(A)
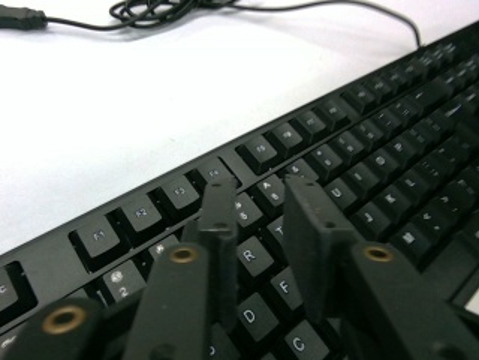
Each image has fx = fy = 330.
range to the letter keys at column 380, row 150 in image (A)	0.181 m.
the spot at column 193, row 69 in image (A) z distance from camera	0.222 m.
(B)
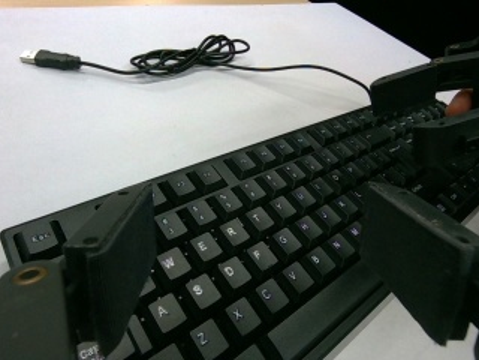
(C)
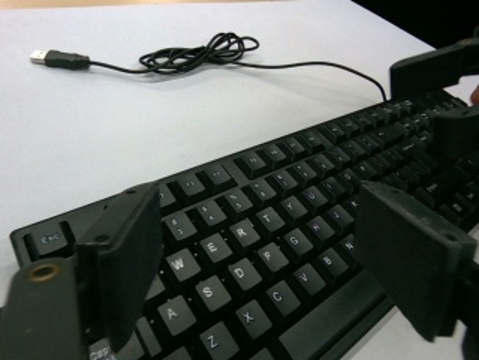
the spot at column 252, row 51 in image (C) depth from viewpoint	0.371 m.
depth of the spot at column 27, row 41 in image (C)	0.287 m.
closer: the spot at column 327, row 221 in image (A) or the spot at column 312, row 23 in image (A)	The spot at column 327, row 221 in image (A).
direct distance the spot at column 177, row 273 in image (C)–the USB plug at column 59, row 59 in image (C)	0.220 m.
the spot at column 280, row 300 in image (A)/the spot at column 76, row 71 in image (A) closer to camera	The spot at column 280, row 300 in image (A).
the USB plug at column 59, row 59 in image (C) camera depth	0.265 m.
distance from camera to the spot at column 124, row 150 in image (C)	0.224 m.
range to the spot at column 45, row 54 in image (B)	0.267 m.
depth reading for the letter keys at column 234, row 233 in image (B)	0.176 m.
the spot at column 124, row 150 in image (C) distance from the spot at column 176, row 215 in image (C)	0.080 m.
